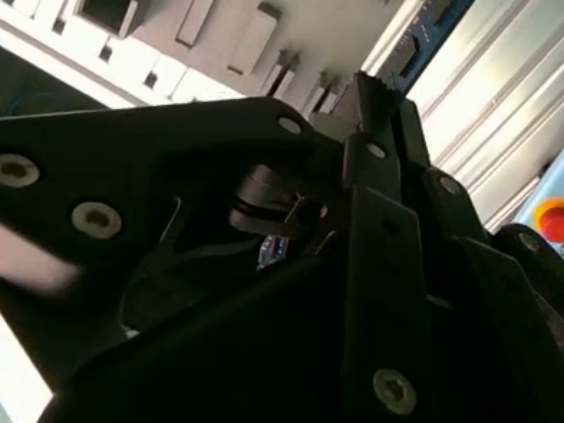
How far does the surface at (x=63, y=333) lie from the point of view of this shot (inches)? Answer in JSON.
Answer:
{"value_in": 3.0}
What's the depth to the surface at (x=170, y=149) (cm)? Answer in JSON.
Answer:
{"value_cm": 9.5}
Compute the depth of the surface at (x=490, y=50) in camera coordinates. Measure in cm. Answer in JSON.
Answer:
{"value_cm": 40.8}
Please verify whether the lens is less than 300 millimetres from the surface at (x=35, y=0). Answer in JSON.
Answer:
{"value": false}
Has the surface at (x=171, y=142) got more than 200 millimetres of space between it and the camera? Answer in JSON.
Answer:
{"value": false}
